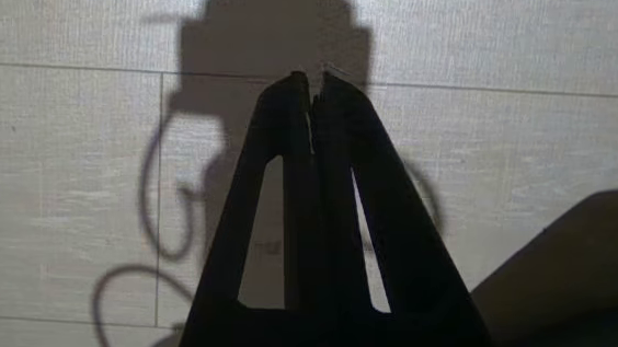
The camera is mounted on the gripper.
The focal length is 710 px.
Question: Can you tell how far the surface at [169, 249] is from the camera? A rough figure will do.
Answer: 528 millimeters.

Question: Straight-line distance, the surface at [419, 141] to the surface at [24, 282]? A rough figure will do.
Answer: 311 millimeters.

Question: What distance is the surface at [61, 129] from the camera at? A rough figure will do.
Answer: 496 millimeters.

